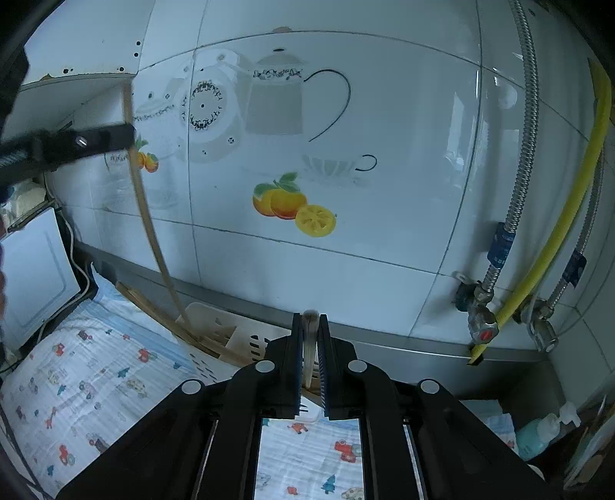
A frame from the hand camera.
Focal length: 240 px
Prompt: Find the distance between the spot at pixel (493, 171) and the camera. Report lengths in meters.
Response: 0.18 m

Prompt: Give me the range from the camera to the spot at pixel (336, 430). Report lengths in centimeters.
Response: 28 cm

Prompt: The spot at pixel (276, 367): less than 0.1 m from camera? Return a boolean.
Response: true

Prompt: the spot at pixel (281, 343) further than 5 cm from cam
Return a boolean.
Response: true

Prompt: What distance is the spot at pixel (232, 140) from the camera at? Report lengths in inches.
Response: 9 in

